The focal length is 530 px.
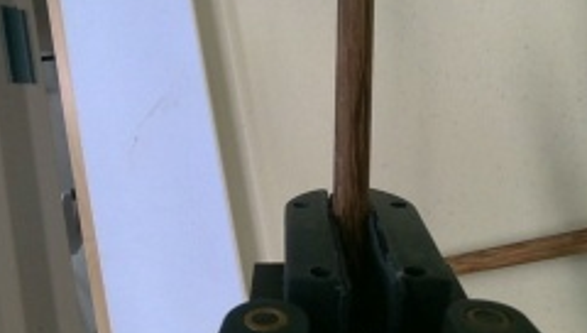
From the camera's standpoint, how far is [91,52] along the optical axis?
393 millimetres

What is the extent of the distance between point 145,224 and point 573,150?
266mm

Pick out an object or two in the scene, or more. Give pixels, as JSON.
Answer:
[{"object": "dark wooden chopstick", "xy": [355, 59]}]

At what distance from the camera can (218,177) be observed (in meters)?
0.271

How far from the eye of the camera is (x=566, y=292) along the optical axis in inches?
5.45

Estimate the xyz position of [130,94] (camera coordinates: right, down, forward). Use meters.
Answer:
(-0.105, -0.046, 0.345)

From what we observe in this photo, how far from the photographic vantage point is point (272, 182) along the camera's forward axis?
0.764ft

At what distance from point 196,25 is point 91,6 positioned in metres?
0.174

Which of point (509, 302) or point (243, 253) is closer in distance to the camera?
point (509, 302)

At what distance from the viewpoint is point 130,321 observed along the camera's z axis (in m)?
0.367

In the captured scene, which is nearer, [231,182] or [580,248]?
[580,248]

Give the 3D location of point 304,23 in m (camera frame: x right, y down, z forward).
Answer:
(0.004, -0.056, 0.214)

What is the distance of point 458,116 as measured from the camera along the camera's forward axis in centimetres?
16.2

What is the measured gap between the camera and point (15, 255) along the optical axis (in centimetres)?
129.6

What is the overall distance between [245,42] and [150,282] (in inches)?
6.99

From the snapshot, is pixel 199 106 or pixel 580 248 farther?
pixel 199 106

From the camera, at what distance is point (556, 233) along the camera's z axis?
14.0 cm

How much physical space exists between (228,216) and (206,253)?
31 millimetres
